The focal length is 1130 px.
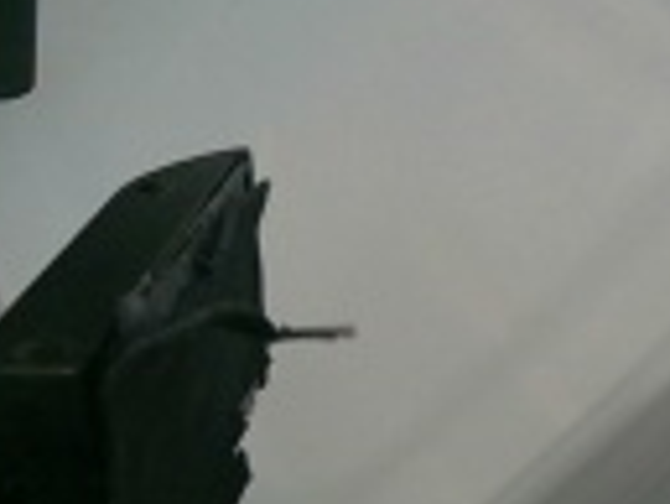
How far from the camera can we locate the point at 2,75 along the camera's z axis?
140 millimetres

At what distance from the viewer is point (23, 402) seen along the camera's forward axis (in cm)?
6.5

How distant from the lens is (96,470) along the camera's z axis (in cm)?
6.5

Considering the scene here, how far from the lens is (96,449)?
65 mm
